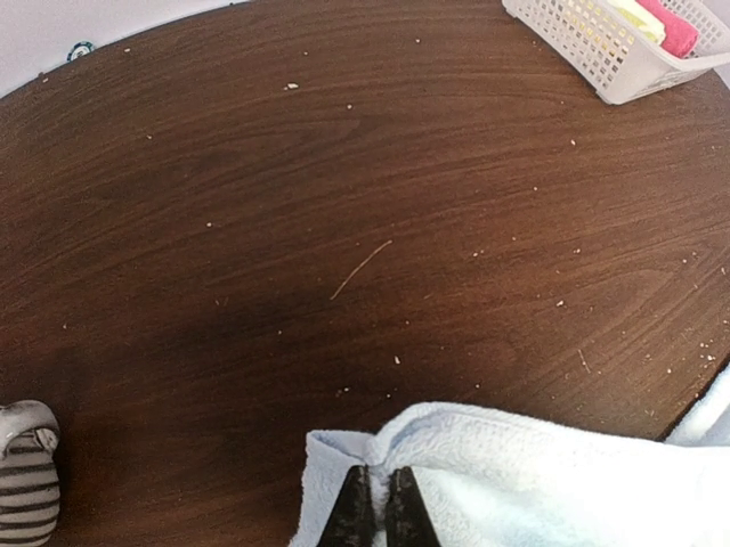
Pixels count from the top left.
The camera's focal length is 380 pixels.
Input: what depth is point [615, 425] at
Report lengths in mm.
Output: 219 millimeters.
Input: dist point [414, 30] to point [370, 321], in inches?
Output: 12.0 inches.
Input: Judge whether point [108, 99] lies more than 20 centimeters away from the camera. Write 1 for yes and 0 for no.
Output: 1
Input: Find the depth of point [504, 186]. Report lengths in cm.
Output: 27.3 centimeters.
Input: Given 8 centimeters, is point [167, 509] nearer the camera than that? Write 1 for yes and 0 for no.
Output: 0
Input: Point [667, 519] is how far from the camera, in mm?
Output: 191 millimeters.
